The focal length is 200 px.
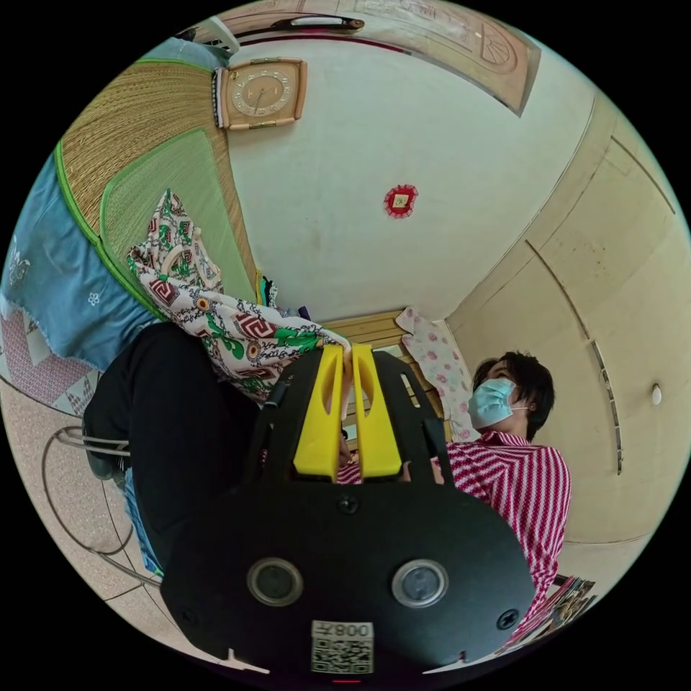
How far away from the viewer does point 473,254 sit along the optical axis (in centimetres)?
215.9

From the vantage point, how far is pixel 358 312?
2720mm

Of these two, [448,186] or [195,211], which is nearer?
[195,211]

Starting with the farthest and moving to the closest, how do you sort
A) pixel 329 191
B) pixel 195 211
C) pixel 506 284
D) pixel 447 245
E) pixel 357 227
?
pixel 506 284, pixel 447 245, pixel 357 227, pixel 329 191, pixel 195 211

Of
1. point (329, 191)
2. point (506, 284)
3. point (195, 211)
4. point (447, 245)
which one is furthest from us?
point (506, 284)

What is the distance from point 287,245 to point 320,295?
0.768m

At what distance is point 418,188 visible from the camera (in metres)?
1.278

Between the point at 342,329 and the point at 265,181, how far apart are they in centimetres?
188.4

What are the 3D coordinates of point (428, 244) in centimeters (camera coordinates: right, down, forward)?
(84.7, -112.4, 188.1)

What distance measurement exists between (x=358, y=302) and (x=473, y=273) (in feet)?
5.935

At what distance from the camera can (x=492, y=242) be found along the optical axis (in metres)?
2.000

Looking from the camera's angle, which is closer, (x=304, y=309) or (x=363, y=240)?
(x=363, y=240)

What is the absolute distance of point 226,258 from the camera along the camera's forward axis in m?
0.846

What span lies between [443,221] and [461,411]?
2.144 m

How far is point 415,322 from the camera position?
2802 mm

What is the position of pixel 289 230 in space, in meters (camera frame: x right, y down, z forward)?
(-0.468, -0.946, 1.400)

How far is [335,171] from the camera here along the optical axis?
1057 mm

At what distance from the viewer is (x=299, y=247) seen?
1.571 metres

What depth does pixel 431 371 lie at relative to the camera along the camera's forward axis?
2441mm

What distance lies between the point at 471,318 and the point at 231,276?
3.489 meters

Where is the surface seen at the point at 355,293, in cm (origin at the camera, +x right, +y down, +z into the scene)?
(7.6, -67.8, 234.7)

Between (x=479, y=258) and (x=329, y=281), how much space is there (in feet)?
6.709
